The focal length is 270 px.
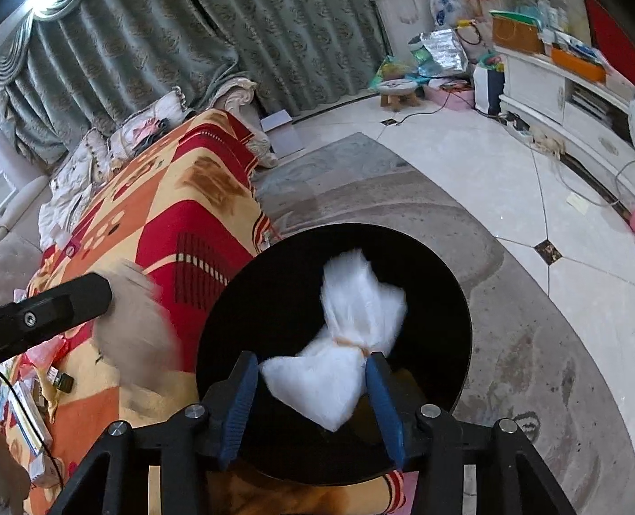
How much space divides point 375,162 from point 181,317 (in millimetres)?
1106

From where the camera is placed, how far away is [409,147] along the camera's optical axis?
1162 millimetres

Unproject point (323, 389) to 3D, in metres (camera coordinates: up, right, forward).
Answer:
(-0.062, 0.003, 0.118)

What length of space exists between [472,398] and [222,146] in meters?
0.87

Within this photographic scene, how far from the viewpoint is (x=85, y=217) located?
71.6 centimetres

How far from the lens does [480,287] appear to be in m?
0.63

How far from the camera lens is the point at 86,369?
0.694 feet

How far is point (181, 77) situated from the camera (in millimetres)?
1359

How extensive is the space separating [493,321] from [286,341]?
564mm

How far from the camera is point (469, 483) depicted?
0.35 meters

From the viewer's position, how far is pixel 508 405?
42.5cm

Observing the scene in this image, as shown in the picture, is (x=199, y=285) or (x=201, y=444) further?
(x=199, y=285)

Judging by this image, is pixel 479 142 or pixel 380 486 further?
pixel 479 142

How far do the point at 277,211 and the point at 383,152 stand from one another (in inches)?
22.31

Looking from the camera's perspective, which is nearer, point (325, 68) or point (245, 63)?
point (245, 63)

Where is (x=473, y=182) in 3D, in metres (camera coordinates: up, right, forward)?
(0.306, 0.597, 0.896)

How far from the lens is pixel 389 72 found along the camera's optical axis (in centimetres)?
154.2
